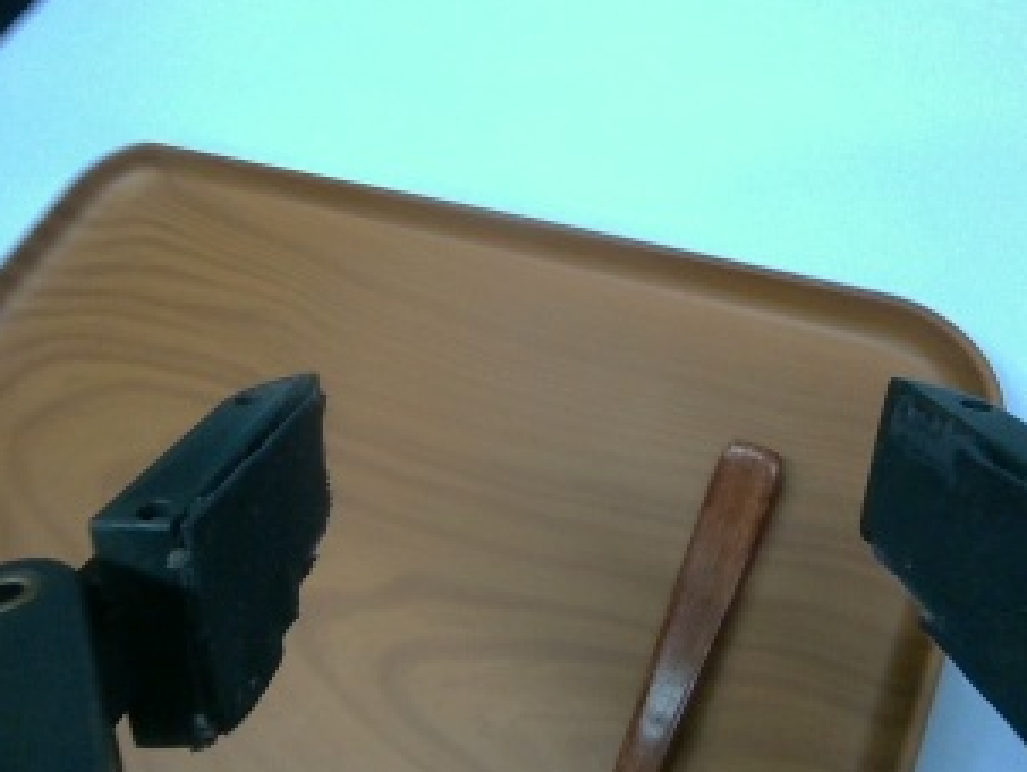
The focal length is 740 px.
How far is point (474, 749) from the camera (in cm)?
18.2
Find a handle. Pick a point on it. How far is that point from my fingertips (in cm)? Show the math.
Where the fingertips would meet: at (580, 430), depth ~ 11.2 cm
Handle: at (695, 620), depth ~ 18.1 cm
Ahead = object depth - fingertip depth = 18.1 - 11.2 = 6.9 cm
Right of the fingertips ~ 3.4 cm
Down from the fingertips ~ 5.1 cm
Distance = sqrt(ahead**2 + right**2 + down**2) = sqrt(6.9**2 + 3.4**2 + 5.1**2) = 9.2 cm
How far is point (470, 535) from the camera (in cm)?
21.0
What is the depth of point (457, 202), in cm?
28.5
